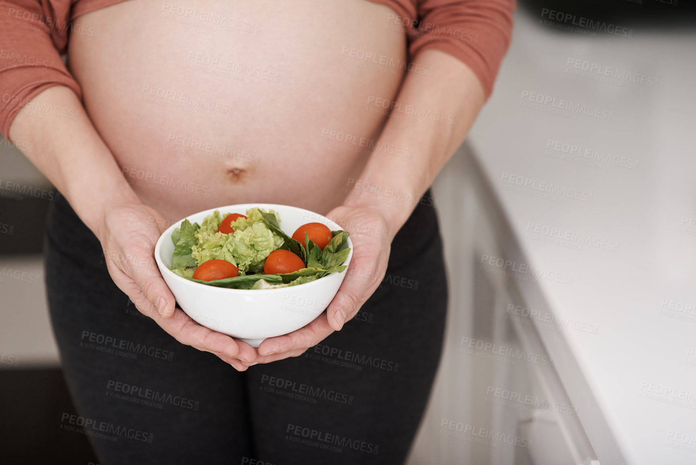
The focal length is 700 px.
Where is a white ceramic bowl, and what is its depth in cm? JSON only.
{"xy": [252, 302], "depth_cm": 53.5}
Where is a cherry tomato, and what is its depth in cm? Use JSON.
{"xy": [215, 270], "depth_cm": 56.0}
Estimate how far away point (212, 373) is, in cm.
70.7
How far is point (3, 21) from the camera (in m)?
0.629
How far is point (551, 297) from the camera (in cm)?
68.1
